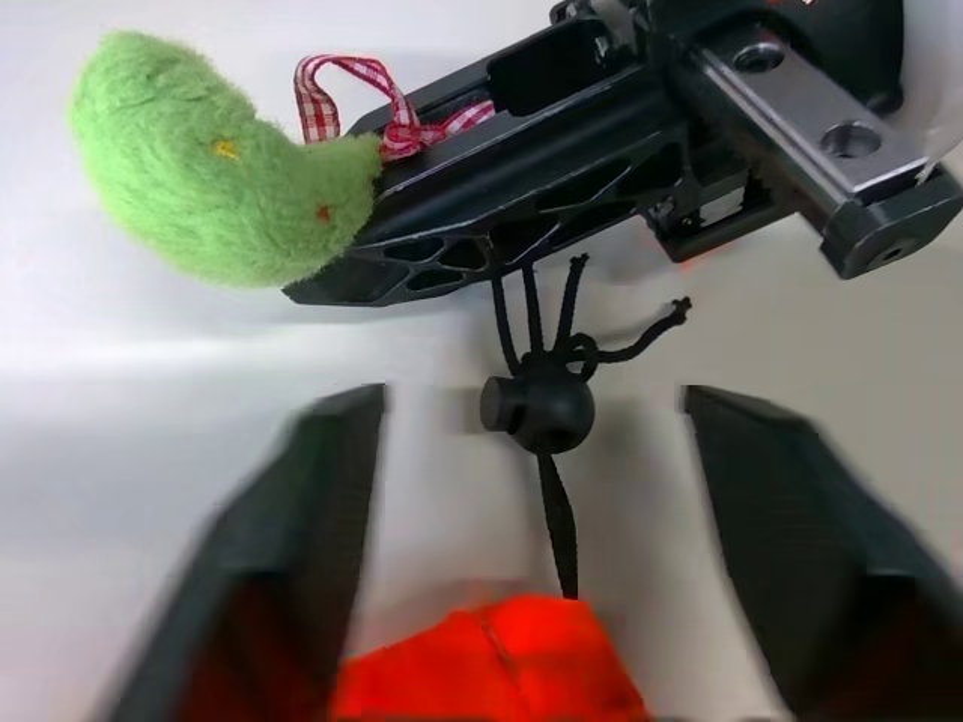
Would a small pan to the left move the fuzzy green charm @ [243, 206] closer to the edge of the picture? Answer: no
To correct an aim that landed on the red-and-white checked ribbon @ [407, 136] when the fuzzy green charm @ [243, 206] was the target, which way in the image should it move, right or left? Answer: left
